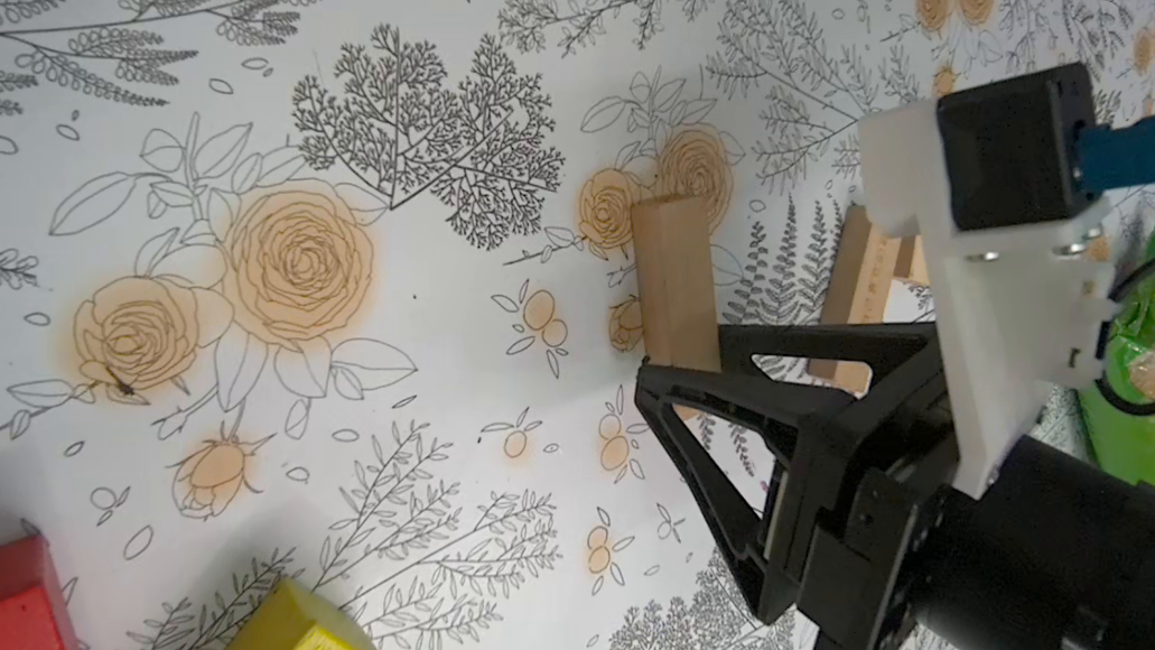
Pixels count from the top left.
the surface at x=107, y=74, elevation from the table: 0 millimetres.
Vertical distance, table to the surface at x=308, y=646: 29 millimetres.
